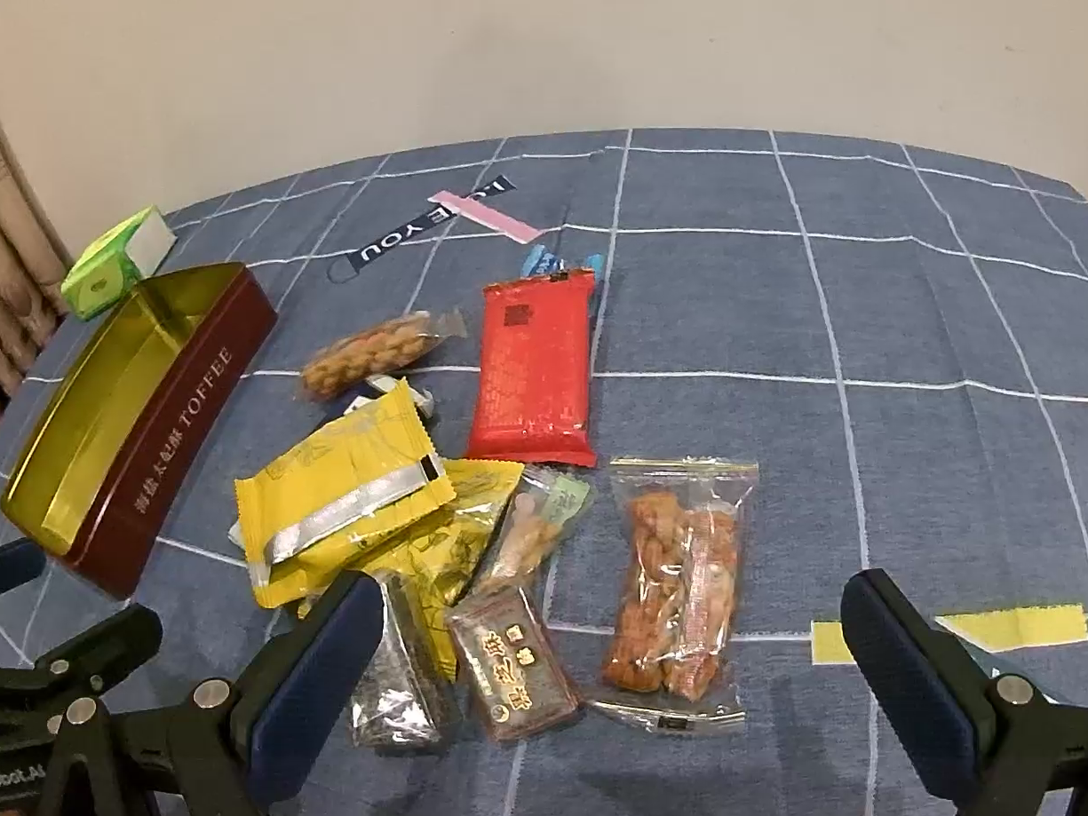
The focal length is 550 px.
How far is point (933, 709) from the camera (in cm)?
6.3
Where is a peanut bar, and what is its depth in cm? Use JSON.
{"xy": [372, 354], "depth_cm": 26.4}
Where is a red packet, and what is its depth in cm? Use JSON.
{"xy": [538, 371], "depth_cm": 25.2}
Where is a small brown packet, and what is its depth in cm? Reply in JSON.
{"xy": [514, 669], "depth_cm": 16.3}
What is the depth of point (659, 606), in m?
0.18
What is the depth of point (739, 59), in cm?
38.1
